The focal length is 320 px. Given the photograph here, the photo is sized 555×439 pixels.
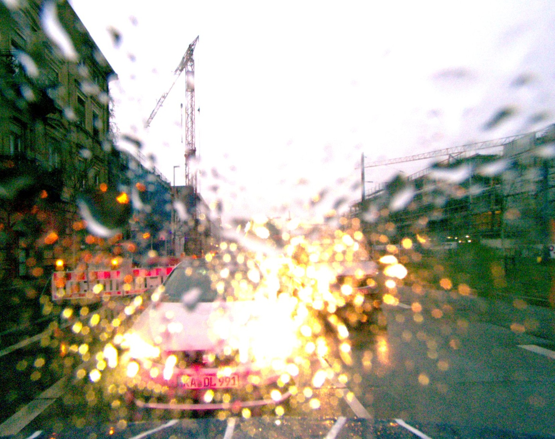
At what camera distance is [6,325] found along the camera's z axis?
6.69m

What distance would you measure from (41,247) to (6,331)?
9681 mm

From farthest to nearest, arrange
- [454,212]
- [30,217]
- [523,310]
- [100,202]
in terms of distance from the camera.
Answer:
[454,212] → [100,202] → [30,217] → [523,310]

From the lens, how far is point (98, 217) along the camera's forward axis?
815 inches

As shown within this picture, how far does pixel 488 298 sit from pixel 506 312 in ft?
4.57

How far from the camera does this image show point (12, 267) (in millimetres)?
12882

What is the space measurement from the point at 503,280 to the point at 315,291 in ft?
32.5

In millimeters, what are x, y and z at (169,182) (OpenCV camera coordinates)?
(-13012, -4337, 37572)

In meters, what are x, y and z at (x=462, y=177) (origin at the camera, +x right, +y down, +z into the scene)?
(37.16, -8.02, 74.24)

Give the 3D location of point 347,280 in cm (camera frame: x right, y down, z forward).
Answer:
(155, 144, 768)

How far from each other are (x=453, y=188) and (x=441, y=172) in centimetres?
836

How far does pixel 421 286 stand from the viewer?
12819mm

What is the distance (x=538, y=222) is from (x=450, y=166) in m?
25.2

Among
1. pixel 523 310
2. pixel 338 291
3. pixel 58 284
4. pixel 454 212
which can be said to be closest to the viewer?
pixel 338 291

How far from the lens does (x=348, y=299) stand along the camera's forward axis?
755 centimetres

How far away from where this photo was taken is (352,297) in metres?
7.55

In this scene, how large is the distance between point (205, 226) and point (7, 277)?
79.9ft

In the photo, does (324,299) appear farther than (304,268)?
No

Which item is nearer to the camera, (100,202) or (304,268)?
(304,268)

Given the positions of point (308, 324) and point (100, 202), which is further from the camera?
point (100, 202)

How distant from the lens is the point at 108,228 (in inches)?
882

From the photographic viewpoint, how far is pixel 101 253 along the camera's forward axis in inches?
821

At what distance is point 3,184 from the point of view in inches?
454
